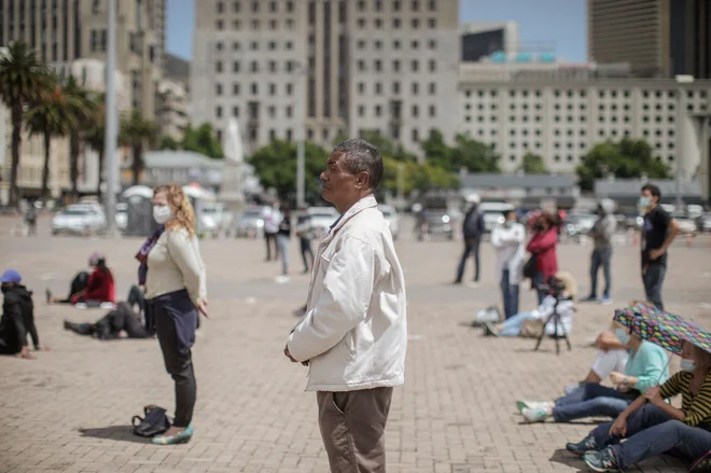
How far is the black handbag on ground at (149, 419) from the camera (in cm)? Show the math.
Endpoints: (131, 421), (170, 421)
Actual size: about 28.8 cm
Size in the image = 170 - 131 = 39 px
Focal length: about 880 px
Depth = focal length * actual size / size in the image = 880 * 28.8 / 39 = 649.8 cm
